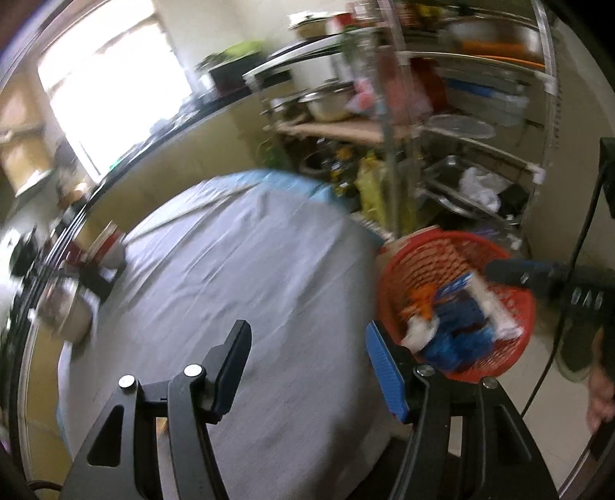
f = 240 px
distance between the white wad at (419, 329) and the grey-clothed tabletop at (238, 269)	283 mm
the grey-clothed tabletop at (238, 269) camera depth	348 mm
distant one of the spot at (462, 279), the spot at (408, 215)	the spot at (408, 215)
